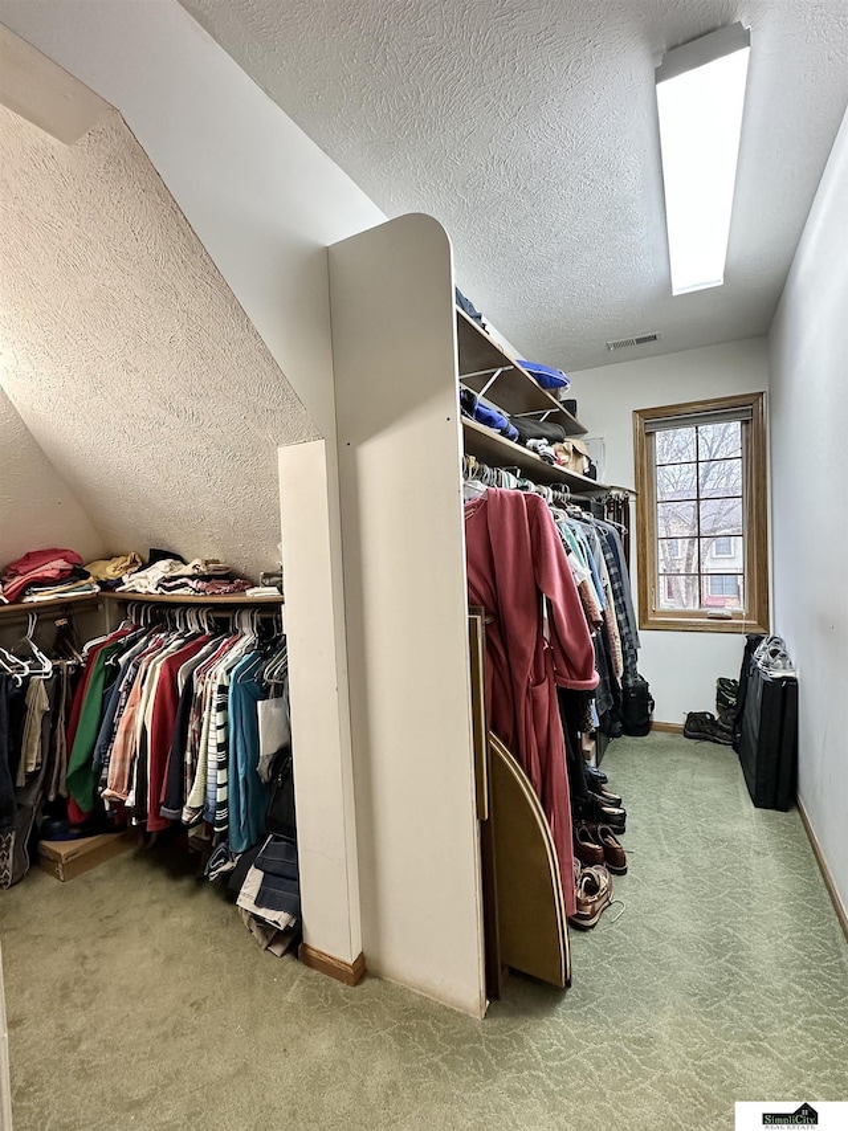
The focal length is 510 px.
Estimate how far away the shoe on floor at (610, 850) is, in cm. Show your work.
Opposite edges: (605, 826), (619, 876)
Physical size ≈ 21.2 cm
Apparent size = √((619 − 605)² + (876 − 826)²) = 52 px
Depth = focal length × physical size ÷ apparent size = 510 × 21.2 ÷ 52 = 207.9 cm
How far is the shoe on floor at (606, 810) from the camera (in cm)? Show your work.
Opposite edges: (579, 806), (626, 825)
Physical size ≈ 22.5 cm
Apparent size = √((626 − 579)² + (825 − 806)²) = 51 px
Depth = focal length × physical size ÷ apparent size = 510 × 22.5 ÷ 51 = 225.0 cm
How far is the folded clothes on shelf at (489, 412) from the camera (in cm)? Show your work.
Opposite edges: (459, 397), (519, 438)
Physical size ≈ 26.4 cm
Apparent size = √((519 − 459)² + (438 − 397)²) = 73 px
Depth = focal length × physical size ÷ apparent size = 510 × 26.4 ÷ 73 = 184.4 cm
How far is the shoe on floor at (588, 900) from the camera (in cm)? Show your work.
Opposite edges: (595, 865), (588, 930)
Physical size ≈ 23.6 cm
Apparent size = √((595 − 588)² + (930 − 865)²) = 65 px
Depth = focal length × physical size ÷ apparent size = 510 × 23.6 ÷ 65 = 185.2 cm
